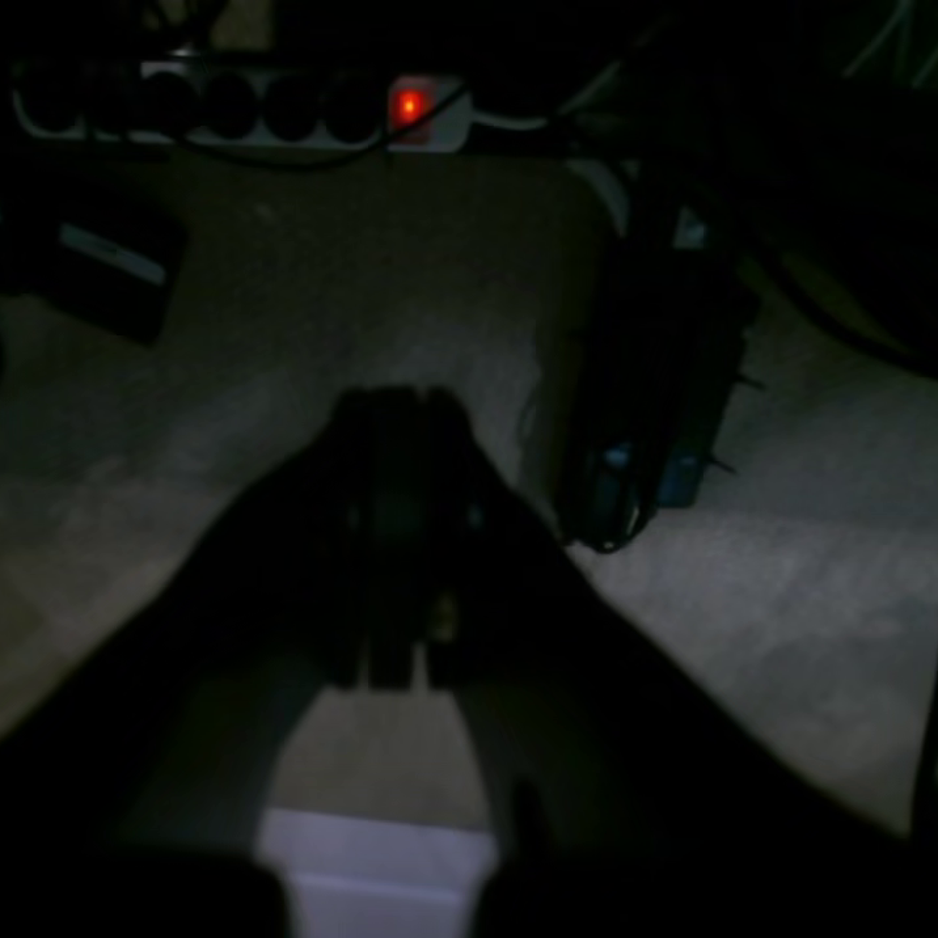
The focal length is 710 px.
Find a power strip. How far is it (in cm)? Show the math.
Pixel: (244, 108)
Endpoints: (12, 96), (472, 114)
Span in pixels = √((472 - 12)² + (114 - 96)²) = 460 px
Physical span ≈ 26.4 cm
Distance = focal length · physical span / span in pixels = 710 · 26.4 / 460 = 40.7 cm
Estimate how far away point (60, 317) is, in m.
0.57
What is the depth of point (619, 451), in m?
0.53
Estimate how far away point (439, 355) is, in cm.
55.9
